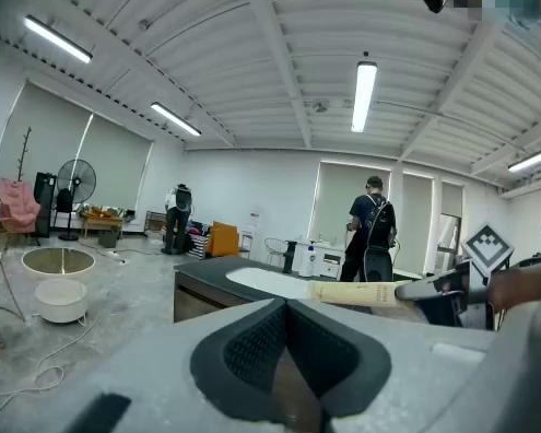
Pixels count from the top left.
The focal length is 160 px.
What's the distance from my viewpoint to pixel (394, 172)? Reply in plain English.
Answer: The z-distance from the camera to pixel (394, 172) is 2.915 m.
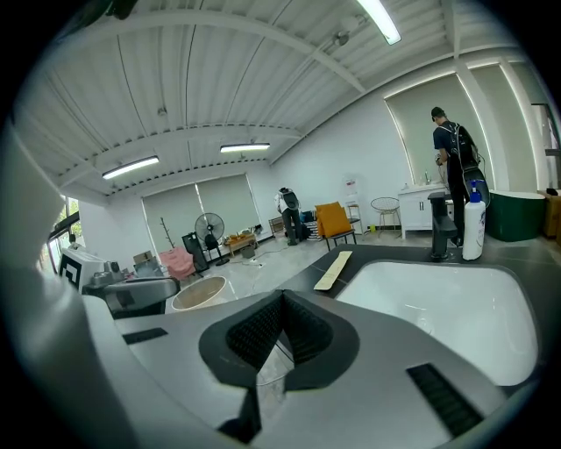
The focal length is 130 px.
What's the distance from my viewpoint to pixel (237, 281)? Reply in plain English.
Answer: The z-distance from the camera to pixel (237, 281) is 2.199 m.
